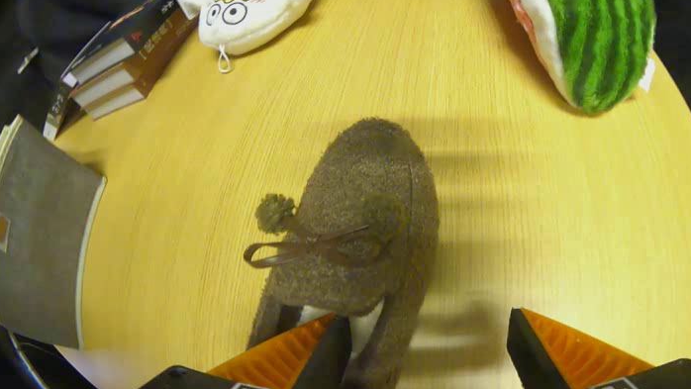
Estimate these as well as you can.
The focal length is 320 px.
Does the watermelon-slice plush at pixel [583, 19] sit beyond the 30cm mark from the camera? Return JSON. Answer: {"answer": false}
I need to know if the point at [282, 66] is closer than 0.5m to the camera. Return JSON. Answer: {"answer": true}
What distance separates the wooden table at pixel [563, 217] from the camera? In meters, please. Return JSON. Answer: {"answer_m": 0.186}
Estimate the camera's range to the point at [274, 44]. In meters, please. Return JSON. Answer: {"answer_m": 0.386}
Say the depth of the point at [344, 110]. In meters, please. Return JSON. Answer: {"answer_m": 0.291}
